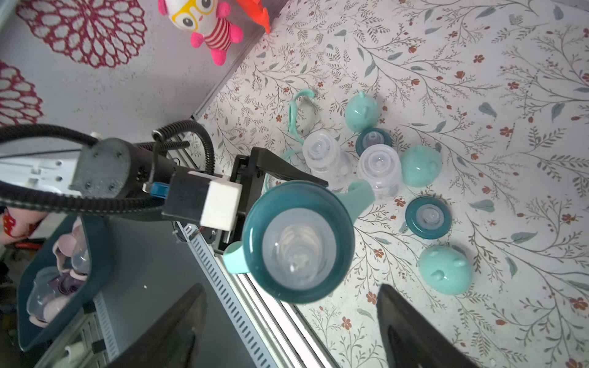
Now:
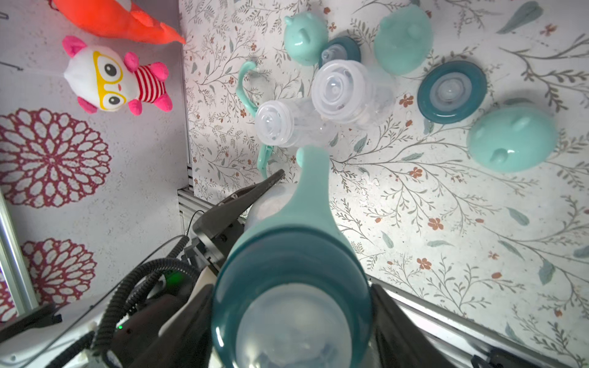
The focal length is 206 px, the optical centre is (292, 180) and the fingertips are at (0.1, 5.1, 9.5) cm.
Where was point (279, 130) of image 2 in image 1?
[322, 157]
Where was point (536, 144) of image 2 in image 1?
[459, 282]
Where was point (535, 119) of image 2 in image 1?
[466, 266]
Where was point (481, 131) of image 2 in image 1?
[435, 252]
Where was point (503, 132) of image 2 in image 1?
[447, 261]
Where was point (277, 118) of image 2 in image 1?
[325, 148]
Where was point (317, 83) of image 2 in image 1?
[372, 150]
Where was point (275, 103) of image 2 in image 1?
[330, 138]
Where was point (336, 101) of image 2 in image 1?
[375, 170]
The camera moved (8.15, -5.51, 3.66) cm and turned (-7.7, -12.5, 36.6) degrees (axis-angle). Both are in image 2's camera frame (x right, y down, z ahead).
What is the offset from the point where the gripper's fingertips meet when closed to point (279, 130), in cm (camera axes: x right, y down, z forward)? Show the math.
Match in image 1: (322, 157)
Lens distortion: small
Corrected for the turn = (322, 157) rotated by (7.7, 12.5, -36.6) degrees = (338, 99)
Shift in x = 338 - 279 = 59 px
Pixels from centre = 338 - 292 = 46 px
Depth = (focal length * move right - pixels from centre * move ahead) / shift = (206 * 8.15 - 46 * 3.66) / 59 = (1678.9 - 168.36) / 59 = 1510.54 / 59 = 25.6 cm
Right of the camera ≈ -1.5 cm
Down from the camera ≈ -5.8 cm
Offset = (right, down, depth) - fingertips = (-1.5, -5.8, 25.6) - (0.1, 5.1, 9.5) = (-1.6, -10.9, 16.1) cm
Between the fingers? no
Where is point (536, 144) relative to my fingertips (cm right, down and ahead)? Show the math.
Match in image 1: (459, 282)
Lens distortion: small, but non-square pixels can throw off triangulation
Depth by eye ≈ 19.5 cm
Right of the camera ≈ 23.2 cm
Down from the camera ≈ -3.2 cm
Offset = (right, down, depth) - fingertips = (23.2, -3.2, 19.5) - (0.1, 5.1, 9.5) = (23.1, -8.3, 10.0) cm
Between the fingers? no
